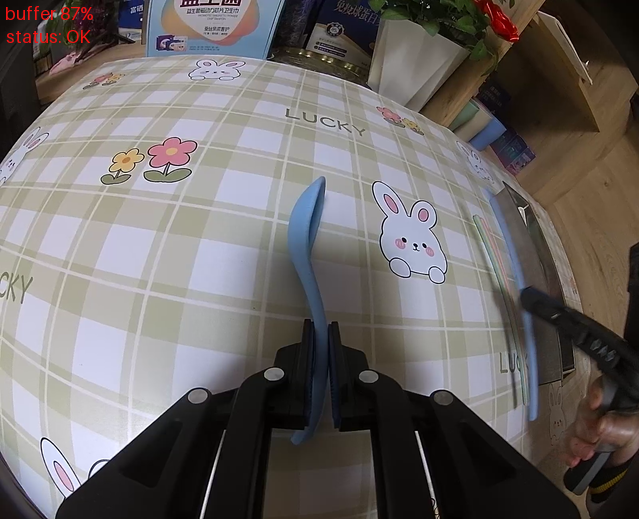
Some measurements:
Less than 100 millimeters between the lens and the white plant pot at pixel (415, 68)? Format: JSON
{"value": false}
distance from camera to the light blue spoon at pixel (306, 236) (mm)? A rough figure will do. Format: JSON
{"value_mm": 127}
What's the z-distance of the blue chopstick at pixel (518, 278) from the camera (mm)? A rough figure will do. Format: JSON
{"value_mm": 237}
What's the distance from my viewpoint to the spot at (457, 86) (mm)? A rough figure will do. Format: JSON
{"value_mm": 313}
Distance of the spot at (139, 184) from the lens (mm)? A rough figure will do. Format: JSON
{"value_mm": 132}
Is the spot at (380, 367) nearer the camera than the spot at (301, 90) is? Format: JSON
{"value": true}
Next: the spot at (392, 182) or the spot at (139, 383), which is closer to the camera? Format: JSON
{"value": "spot at (139, 383)"}
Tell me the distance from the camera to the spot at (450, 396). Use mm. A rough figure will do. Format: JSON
{"value_mm": 63}
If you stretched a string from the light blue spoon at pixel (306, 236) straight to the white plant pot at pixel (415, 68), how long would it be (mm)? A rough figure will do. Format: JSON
{"value_mm": 401}
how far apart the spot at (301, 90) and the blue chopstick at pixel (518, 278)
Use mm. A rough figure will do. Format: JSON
{"value_mm": 369}
